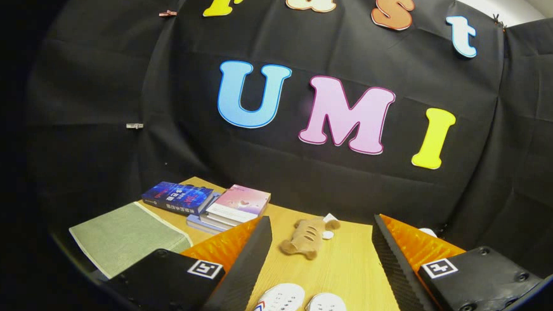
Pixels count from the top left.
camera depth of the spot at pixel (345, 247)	62.4 cm
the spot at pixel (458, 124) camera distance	69.2 cm
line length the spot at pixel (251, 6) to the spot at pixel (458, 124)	126.1 cm
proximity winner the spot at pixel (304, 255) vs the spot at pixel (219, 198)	the spot at pixel (304, 255)
